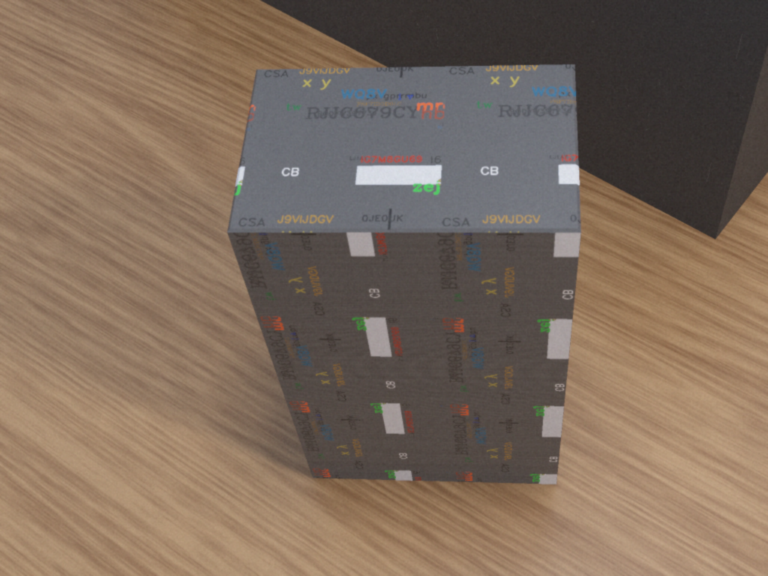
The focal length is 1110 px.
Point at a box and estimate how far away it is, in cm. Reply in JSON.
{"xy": [415, 264], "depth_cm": 31.2}
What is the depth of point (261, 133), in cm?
32.3
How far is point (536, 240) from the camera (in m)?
0.30
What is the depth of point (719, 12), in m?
0.40
